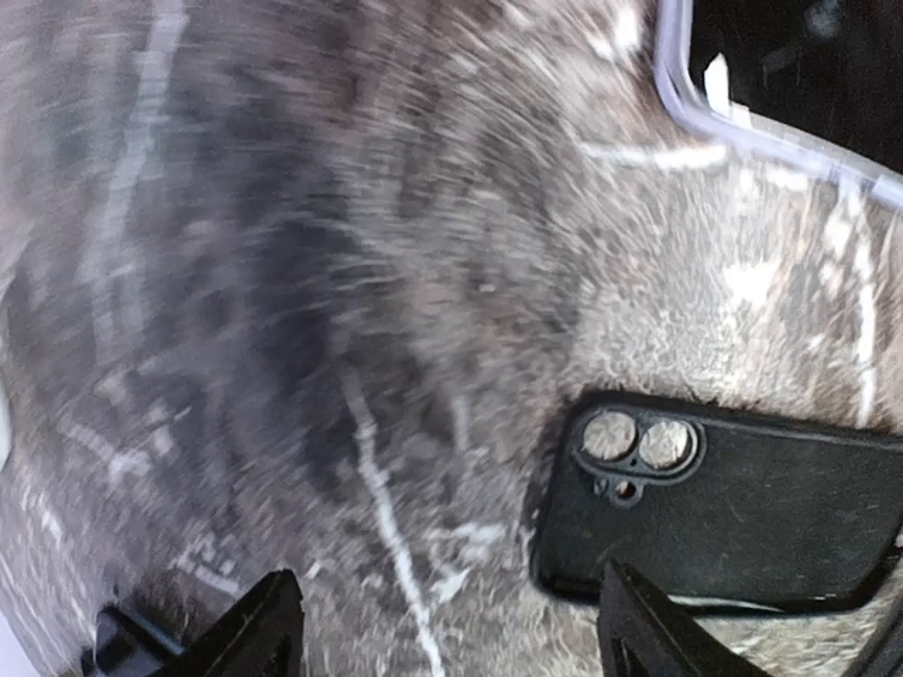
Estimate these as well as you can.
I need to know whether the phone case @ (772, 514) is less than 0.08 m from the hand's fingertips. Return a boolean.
False
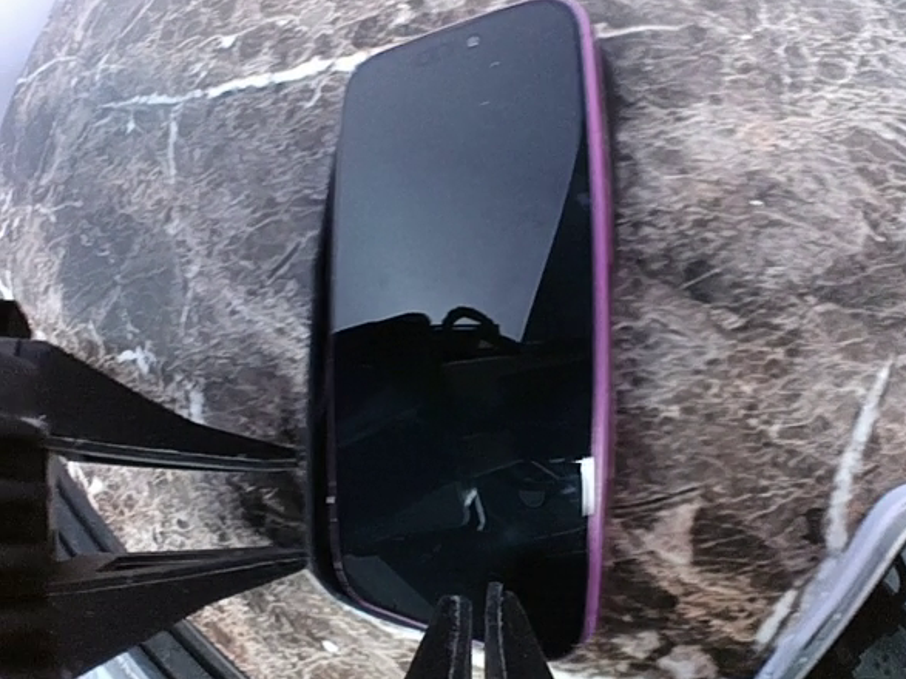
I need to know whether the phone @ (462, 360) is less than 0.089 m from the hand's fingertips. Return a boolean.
True
